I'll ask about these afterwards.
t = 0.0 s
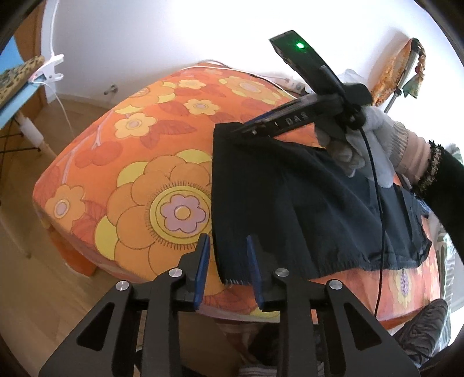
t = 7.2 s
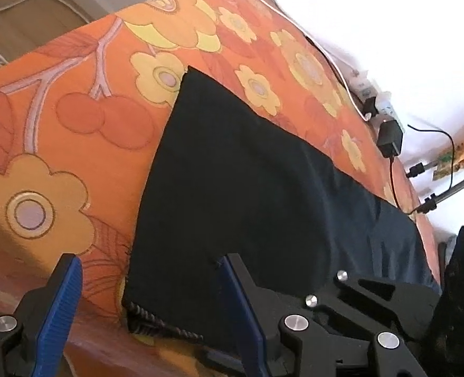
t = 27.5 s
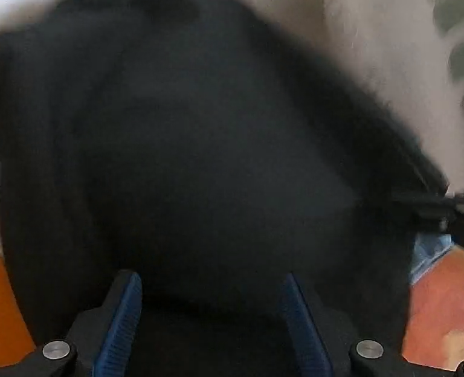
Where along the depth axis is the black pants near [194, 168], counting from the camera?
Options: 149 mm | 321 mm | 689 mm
149 mm
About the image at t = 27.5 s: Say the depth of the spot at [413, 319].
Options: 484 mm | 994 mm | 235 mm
235 mm
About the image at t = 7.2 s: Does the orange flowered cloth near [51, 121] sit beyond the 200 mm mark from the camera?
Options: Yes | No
No
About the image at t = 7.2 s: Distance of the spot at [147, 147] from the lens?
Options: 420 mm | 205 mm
205 mm
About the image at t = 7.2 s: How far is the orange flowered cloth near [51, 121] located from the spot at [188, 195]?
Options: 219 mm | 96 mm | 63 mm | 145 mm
96 mm
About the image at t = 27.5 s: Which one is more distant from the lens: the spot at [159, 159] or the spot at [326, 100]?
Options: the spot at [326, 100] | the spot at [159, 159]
the spot at [326, 100]
